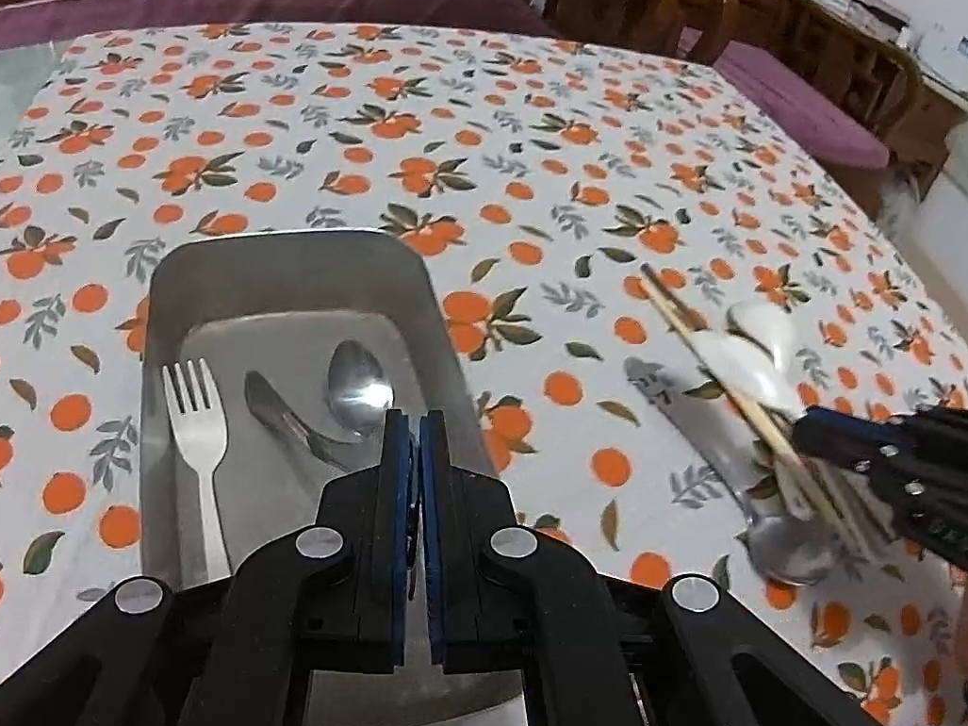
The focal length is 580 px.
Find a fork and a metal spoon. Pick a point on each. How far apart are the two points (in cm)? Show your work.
Fork: at (198, 419), depth ≈ 23.3 cm
Metal spoon: at (360, 393), depth ≈ 24.8 cm
Offset across the image ≈ 7.1 cm
Depth offset = 24.8 - 23.3 = 1.5 cm
Distance = √(offset across the image² + depth offset²) = √(7.1² + 1.5²) = 7.3 cm
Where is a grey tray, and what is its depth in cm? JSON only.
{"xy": [271, 304], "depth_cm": 28.7}
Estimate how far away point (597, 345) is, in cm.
31.4
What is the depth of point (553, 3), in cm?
105.0
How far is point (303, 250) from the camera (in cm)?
27.0
